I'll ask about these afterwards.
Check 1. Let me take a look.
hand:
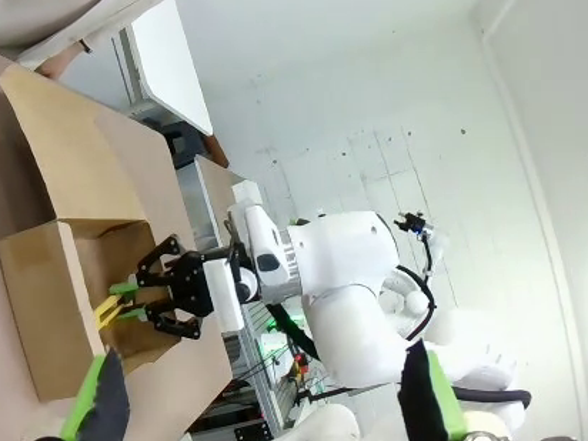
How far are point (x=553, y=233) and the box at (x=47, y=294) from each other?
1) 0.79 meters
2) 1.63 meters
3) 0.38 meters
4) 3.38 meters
4)

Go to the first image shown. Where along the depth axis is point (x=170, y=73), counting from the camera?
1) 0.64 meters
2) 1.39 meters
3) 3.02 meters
2)

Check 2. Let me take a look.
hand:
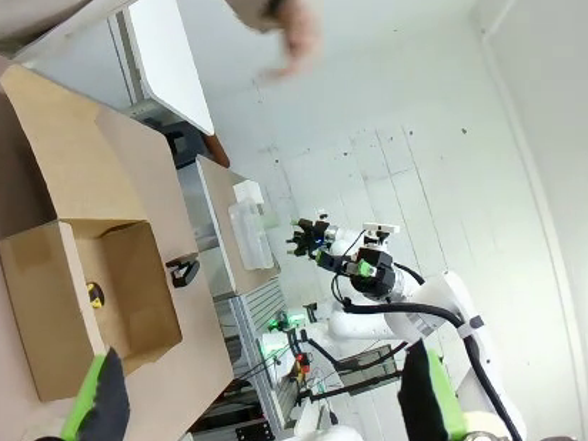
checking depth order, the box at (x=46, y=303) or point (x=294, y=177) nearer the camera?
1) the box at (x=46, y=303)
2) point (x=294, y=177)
1)

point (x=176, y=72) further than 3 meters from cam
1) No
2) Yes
1)

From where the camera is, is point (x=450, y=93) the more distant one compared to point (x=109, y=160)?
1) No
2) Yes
2)

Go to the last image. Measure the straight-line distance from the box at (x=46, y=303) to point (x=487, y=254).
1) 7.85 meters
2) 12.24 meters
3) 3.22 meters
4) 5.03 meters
3)

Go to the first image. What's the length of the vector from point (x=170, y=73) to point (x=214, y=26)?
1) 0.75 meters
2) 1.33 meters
2)

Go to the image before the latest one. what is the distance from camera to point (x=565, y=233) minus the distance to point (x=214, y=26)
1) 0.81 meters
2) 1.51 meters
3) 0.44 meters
3)

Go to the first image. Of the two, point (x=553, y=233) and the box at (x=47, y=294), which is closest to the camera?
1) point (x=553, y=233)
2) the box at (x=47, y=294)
2)

